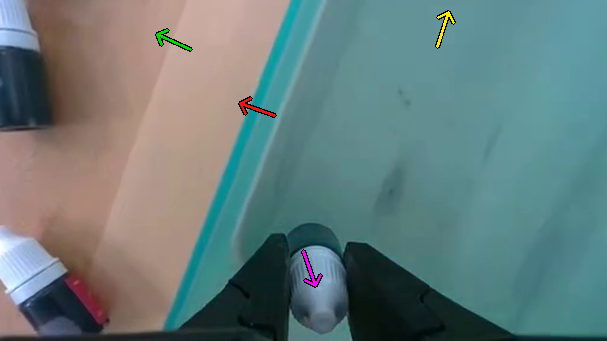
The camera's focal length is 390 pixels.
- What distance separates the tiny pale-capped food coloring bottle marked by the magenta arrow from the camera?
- approximately 9 centimetres
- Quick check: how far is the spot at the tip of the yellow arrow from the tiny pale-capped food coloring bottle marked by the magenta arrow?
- approximately 11 centimetres
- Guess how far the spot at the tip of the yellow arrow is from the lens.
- approximately 14 centimetres
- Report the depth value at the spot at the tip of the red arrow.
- approximately 14 centimetres
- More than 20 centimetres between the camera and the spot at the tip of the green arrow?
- no
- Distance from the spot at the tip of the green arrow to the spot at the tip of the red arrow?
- approximately 4 centimetres
